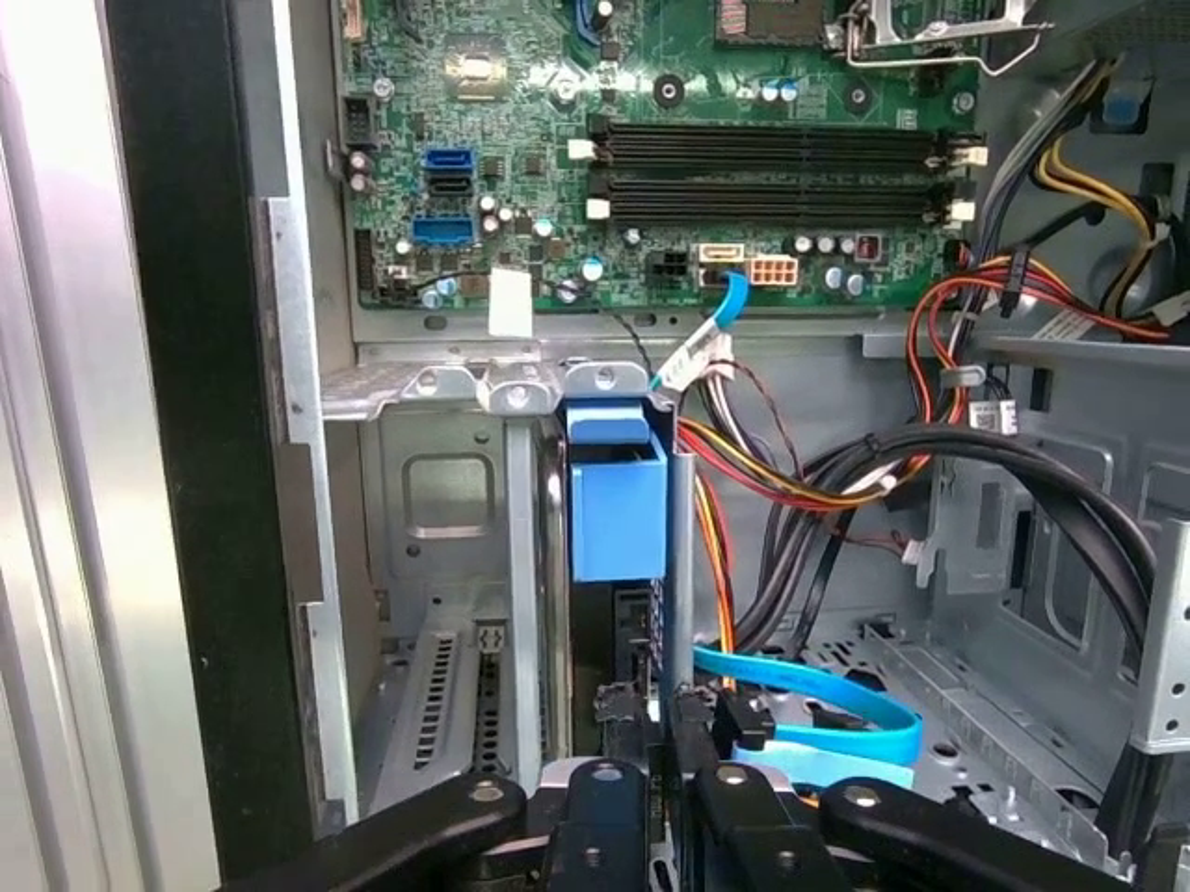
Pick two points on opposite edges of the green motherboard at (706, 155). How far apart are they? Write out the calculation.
Physical span ≈ 23.2 cm
Endpoints: (344, 155), (945, 155)
Span in the image = 945 - 344 = 601 px
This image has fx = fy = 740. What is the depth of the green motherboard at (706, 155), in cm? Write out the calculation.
Distance from the camera = focal length · physical span / span in the image = 740 · 23.2 / 601 = 28.6 cm
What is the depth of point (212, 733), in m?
0.14
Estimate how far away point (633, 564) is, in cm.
16.5
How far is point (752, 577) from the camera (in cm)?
33.3
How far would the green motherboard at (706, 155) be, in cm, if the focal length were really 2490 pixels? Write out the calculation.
Distance from the camera = focal length · physical span / span in the image = 2490 · 23.2 / 601 = 96.1 cm
